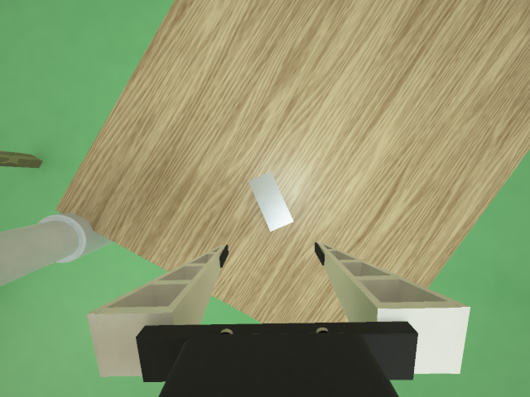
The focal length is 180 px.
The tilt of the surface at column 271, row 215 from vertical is 79°.
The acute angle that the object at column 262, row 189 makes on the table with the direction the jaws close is 69°.
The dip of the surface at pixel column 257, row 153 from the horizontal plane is 0°.
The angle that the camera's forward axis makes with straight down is 7°.
